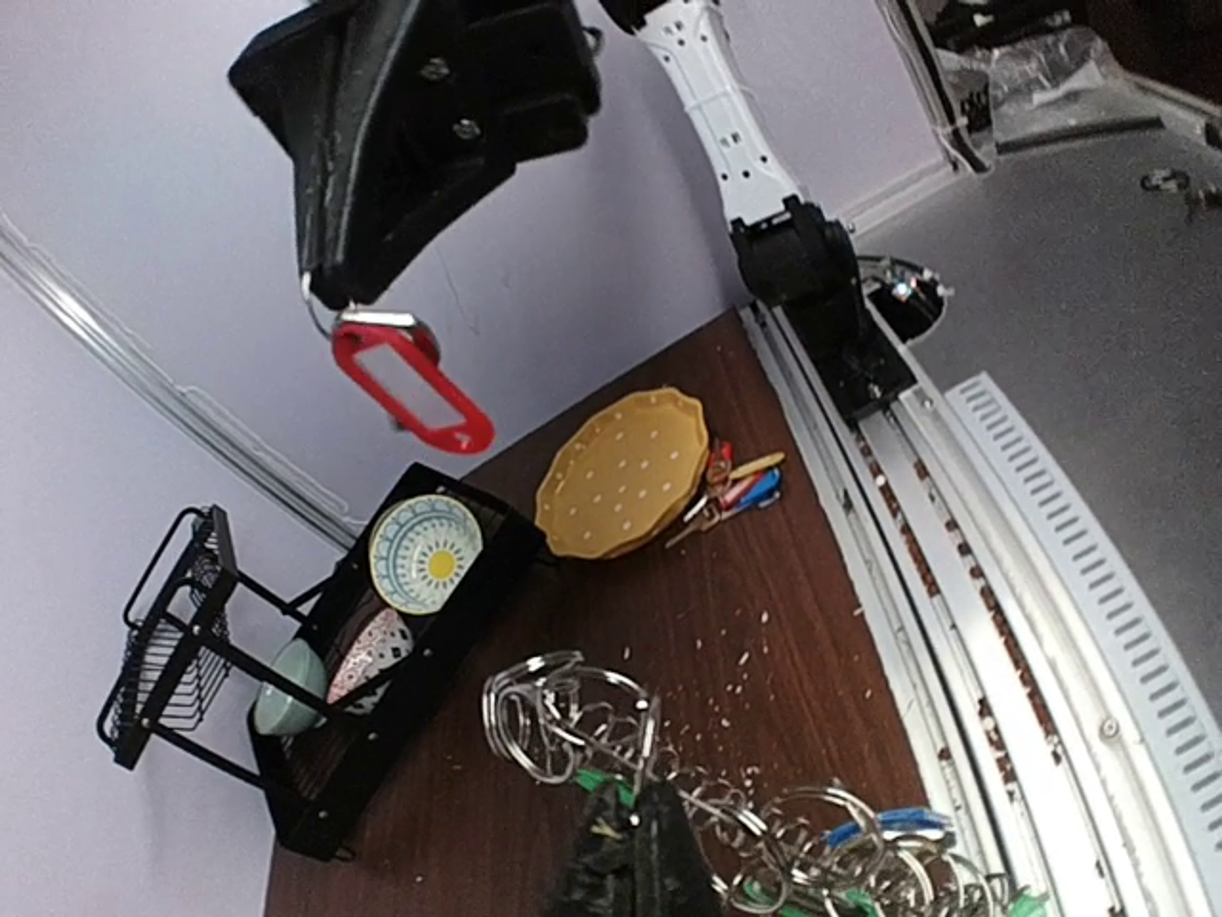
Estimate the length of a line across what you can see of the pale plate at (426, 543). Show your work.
Real size ~ 12.3 cm
Edges: (384, 598), (456, 501)
Size in the image = sqrt((456 - 384)**2 + (598 - 501)**2) = 121 px
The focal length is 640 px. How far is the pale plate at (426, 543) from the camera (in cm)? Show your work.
Depth = focal length * real size / size in the image = 640 * 12.3 / 121 = 65.1 cm
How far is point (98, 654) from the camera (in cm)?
53.4
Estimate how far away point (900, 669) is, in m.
0.353
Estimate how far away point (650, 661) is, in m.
0.469
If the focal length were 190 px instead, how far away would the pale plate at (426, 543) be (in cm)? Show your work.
Depth = focal length * real size / size in the image = 190 * 12.3 / 121 = 19.3 cm
